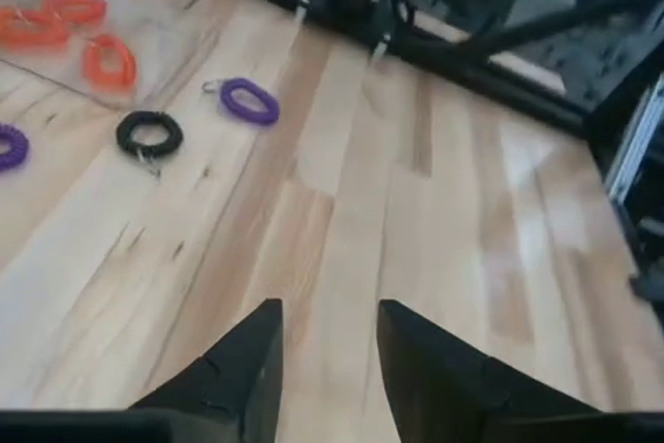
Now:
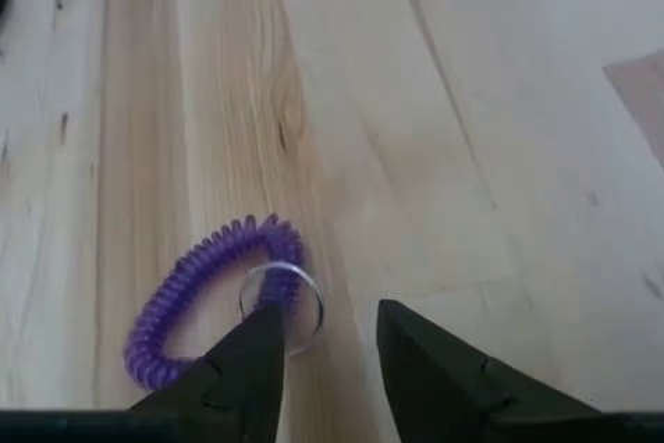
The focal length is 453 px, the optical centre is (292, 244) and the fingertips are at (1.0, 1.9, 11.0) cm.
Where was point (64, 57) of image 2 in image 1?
[195, 210]
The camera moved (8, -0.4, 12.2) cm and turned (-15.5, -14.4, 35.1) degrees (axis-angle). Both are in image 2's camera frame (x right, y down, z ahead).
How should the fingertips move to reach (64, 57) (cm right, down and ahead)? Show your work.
In image 1: (195, 210)
Lens distortion: small
Corrected for the turn = (195, 210) rotated by (15.5, 14.4, -35.1) degrees = (263, 121)
Parallax in x = 263 - 64 = 199 px
Pixels from centre = 263 - 292 = -29 px
Depth = (focal length × move right - pixels from centre × move ahead) / parallax = (453 × 8 - (-29) × 12.2) / 199 = (3624 - (-353.8)) / 199 = 3977.8 / 199 = 20.0 cm
Right of the camera = (x - centre x) × depth / focal length = (64 - 292) × 20.0 / 453 = -10.1 cm
Down from the camera = (y - centre y) × depth / focal length = (57 - 244) × 20.0 / 453 = -8.3 cm
Offset = (right, down, depth) - fingertips = (-10.1, -8.3, 20.0) - (1.0, 1.9, 11.0) = (-11.1, -10.2, 9.0) cm
If I closed now, would that point be between the fingertips? no
